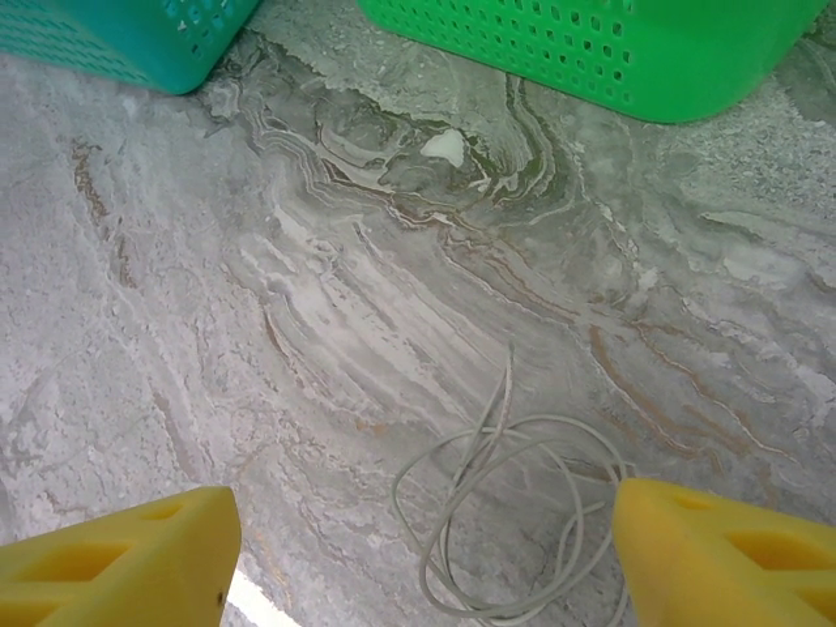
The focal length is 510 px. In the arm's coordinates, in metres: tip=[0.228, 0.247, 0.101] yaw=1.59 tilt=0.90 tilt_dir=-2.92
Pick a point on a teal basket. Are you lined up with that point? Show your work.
Teal basket: at (158, 45)
Spot straight below the gripper: (490, 524)
Offset right in the picture ≈ -0.140 m
Offset up in the picture ≈ 0.220 m
Picture right, in the arm's axes = (cos(yaw), sin(yaw)) = (cos(1.59), sin(1.59)) = (-0.019, 1.000)
Picture up, in the arm's axes = (-sin(yaw), cos(yaw)) = (-1.000, -0.019)
Move = offset right × picture right + offset up × picture up = -0.140 × (-0.019, 1.000) + 0.220 × (-1.000, -0.019) = (-0.217, -0.144) m
Target = tip + move = (0.228, 0.247) + (-0.217, -0.144) = (0.011, 0.103) m
Length of the move = √((-0.217)² + (-0.144)²) = 0.260 m
Lined up (within 0.02 m)? 0.260 ≥ 0.02, so no
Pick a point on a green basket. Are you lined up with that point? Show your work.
Green basket: at (651, 59)
Spot straight below the gripper: (490, 524)
Offset right in the picture ≈ 0.071 m
Offset up in the picture ≈ 0.137 m
Picture right, in the arm's axes = (cos(yaw), sin(yaw)) = (cos(1.59), sin(1.59)) = (-0.019, 1.000)
Picture up, in the arm's axes = (-sin(yaw), cos(yaw)) = (-1.000, -0.019)
Move = offset right × picture right + offset up × picture up = 0.071 × (-0.019, 1.000) + 0.137 × (-1.000, -0.019) = (-0.138, 0.068) m
Target = tip + move = (0.228, 0.247) + (-0.138, 0.068) = (0.090, 0.315) m
Length of the move = √((-0.138)² + 0.068²) = 0.154 m
Lined up (within 0.02 m)? 0.154 ≥ 0.02, so no
